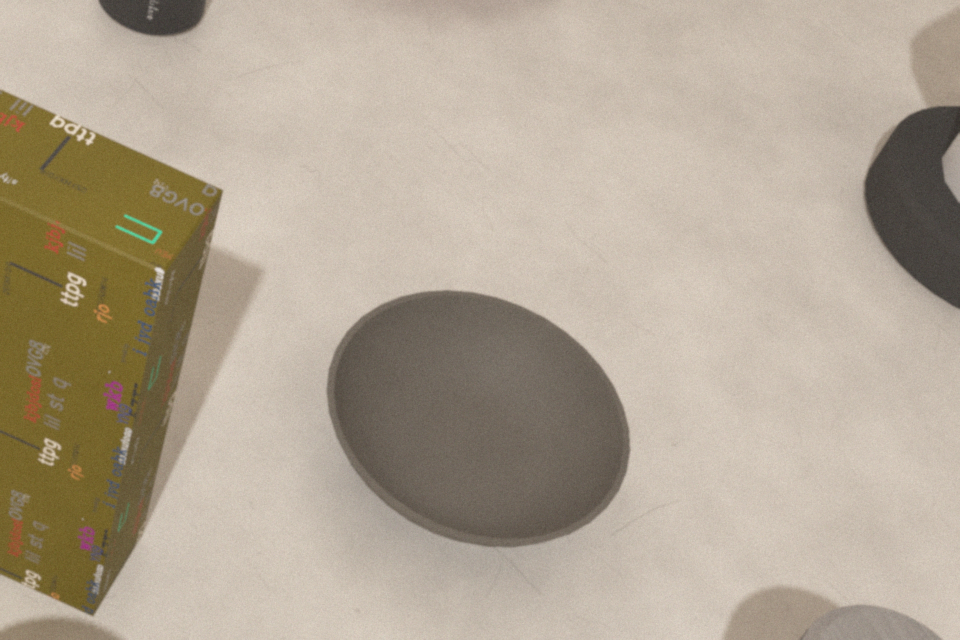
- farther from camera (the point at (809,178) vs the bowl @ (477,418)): The point at (809,178)
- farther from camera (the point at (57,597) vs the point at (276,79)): The point at (276,79)
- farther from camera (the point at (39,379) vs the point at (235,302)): The point at (235,302)
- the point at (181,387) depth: 64 cm
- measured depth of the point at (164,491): 60 cm
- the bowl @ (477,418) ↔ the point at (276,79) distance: 22 cm
